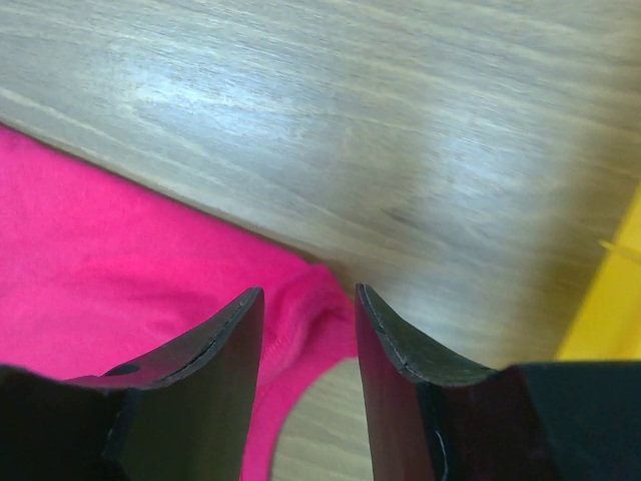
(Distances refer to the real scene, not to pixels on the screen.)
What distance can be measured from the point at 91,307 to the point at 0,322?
64 mm

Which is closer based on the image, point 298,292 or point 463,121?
point 463,121

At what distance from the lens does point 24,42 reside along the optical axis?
19.2 centimetres

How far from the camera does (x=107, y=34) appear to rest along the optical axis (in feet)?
0.604

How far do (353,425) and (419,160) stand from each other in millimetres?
145

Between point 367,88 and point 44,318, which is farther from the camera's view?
point 44,318

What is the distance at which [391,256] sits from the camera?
0.620 feet

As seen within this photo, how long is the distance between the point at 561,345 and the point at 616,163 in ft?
0.279

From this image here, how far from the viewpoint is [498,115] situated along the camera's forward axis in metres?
0.166

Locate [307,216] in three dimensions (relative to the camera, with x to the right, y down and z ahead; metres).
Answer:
(-0.007, -0.013, 0.191)

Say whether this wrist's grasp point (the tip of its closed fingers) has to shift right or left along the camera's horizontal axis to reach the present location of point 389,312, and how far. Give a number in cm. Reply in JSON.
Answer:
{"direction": "right", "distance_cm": 2.4}

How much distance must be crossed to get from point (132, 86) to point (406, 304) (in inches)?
6.65

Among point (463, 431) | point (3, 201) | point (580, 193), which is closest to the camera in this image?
point (463, 431)

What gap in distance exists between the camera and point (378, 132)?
176mm

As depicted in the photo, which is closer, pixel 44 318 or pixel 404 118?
pixel 404 118

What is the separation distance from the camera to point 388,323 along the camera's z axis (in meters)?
0.103

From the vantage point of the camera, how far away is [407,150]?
176 millimetres

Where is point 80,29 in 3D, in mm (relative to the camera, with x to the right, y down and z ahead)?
(-115, -102, 186)

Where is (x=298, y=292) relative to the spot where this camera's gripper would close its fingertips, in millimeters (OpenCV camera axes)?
(-6, 5, 45)

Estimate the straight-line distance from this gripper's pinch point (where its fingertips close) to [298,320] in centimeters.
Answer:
5.3

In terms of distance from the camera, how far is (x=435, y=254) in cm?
18.5

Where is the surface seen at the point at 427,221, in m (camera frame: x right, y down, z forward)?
(0.048, -0.010, 0.182)

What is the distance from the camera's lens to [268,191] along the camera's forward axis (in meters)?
0.191

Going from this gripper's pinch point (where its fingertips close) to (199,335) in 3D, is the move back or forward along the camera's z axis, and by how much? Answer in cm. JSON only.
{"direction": "back", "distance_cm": 5.3}

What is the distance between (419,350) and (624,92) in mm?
148

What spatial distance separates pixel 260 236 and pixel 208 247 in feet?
0.088

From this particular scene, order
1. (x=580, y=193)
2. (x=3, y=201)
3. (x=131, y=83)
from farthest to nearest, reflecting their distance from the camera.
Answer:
(x=3, y=201), (x=131, y=83), (x=580, y=193)
